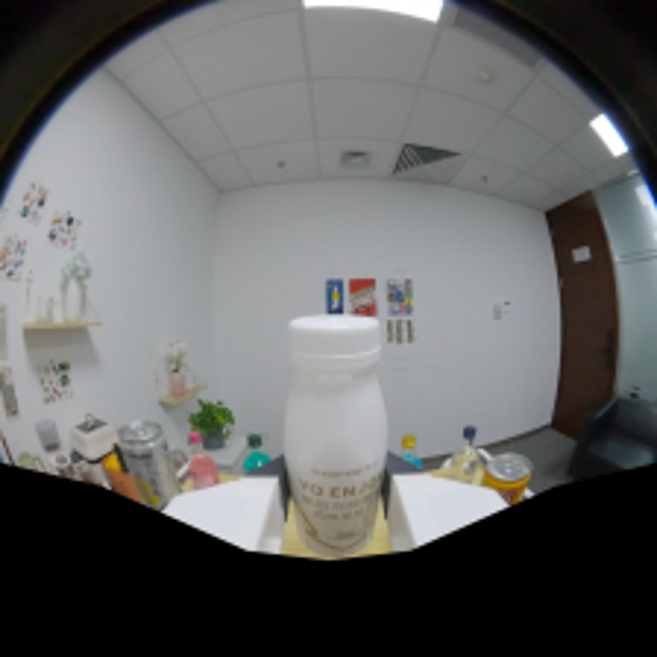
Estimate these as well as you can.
Give the range difference of the surface at column 541, row 253 relative to the small bottle @ column 467, row 459. Answer in feet. Roughly is fine. Reply in plain English. Roughly 6 feet.
Which is closer to where the photo was taken from, the small potted plant @ column 212, row 423 or the silver can @ column 142, row 459? Reply in plain English. The silver can sits closer.
Say the depth of the pink bottle @ column 195, row 461. Answer in feet. Roughly is fine. Reply in plain English. I'd estimate 1 foot.
Say which is nearer to the lens: the orange can @ column 508, row 479 or the white plastic bottle @ column 335, row 441. Reply in plain English. The white plastic bottle is closest.
For this image, is the camera closer to the surface at column 526, row 423 or not, when compared with the surface at column 373, row 482? no
